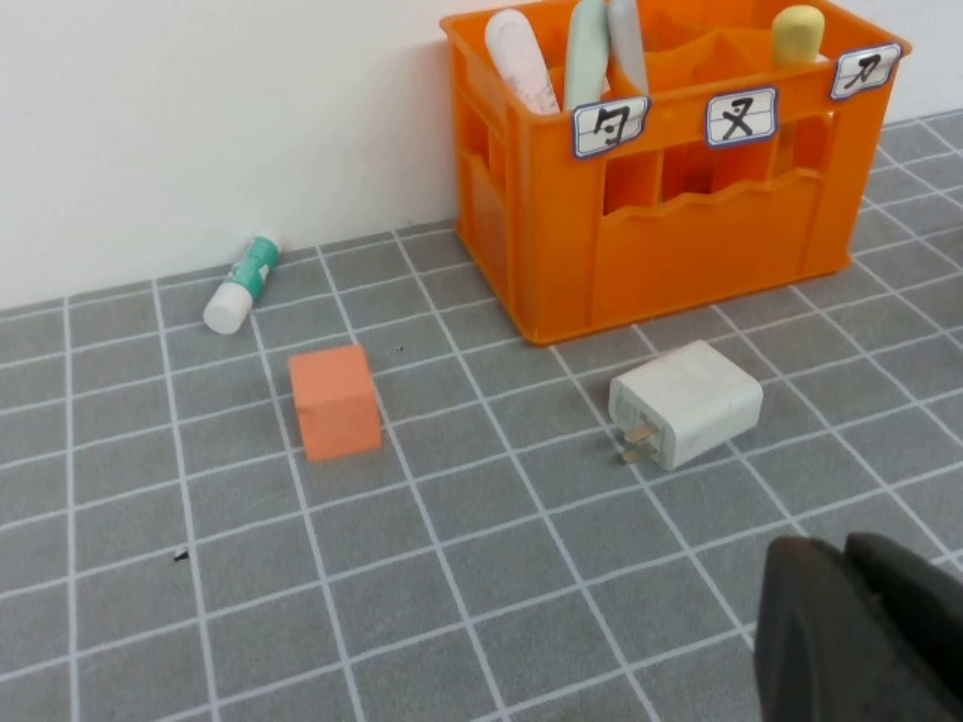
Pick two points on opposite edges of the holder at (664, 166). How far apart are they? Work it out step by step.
Physical size ≈ 22.7 cm
Edge pixels: (458, 179), (876, 145)
Apparent size = √((876 - 458)² + (179 - 145)²) = 419 px
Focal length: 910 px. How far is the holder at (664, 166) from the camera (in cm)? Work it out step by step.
Distance = focal length · physical size / apparent size = 910 · 22.7 / 419 = 49.3 cm
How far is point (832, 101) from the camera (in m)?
0.45
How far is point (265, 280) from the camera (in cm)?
54.2
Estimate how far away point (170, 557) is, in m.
0.39
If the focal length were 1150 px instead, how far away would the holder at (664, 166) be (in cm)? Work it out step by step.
Distance = focal length · physical size / apparent size = 1150 · 22.7 / 419 = 62.3 cm
